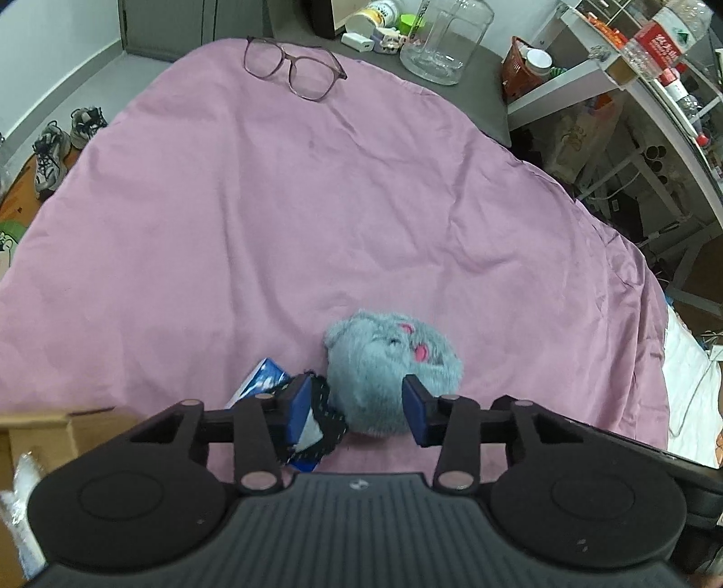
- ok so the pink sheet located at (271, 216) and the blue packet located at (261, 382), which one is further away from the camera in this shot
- the pink sheet
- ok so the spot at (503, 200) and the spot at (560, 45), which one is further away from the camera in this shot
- the spot at (560, 45)
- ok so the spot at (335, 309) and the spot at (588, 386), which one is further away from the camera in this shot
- the spot at (588, 386)
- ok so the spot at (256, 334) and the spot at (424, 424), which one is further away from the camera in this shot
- the spot at (256, 334)
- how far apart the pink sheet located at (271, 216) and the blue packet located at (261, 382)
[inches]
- about 5.6 in
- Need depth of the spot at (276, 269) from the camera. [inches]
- about 10.5 in
